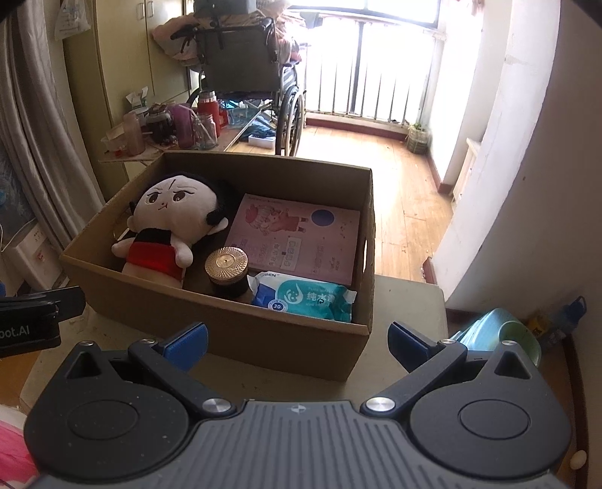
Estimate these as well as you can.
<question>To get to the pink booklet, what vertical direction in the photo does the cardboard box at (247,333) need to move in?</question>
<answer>Up</answer>
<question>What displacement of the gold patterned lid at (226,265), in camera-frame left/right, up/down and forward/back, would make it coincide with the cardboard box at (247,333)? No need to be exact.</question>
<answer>4 cm right, 6 cm down and 10 cm back</answer>
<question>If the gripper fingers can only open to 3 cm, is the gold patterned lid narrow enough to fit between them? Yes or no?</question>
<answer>No</answer>
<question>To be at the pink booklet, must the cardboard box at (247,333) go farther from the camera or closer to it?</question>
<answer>Farther</answer>
